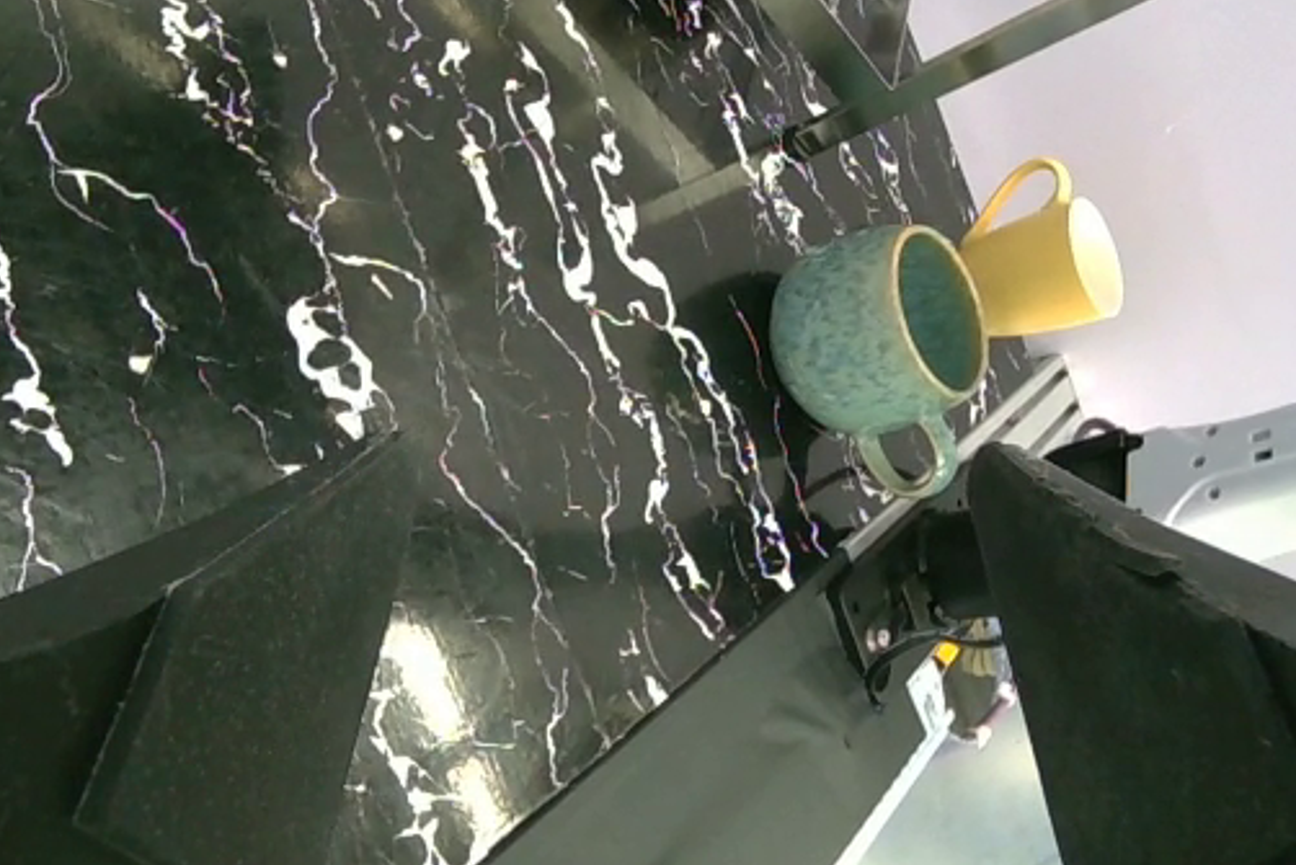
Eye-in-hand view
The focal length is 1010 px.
Which side edge, right or left, could the yellow mug located at 1044,272 reach with the shorter sideways trip?
=> right
Suppose the image is mirrored so that its left and right trade places. Is the teal glazed mug located at 876,316 then on the right or left side?
=> left
If this photo were printed and then turned round through a full circle, which side would the teal glazed mug located at 876,316 be on, right or left?
=> right
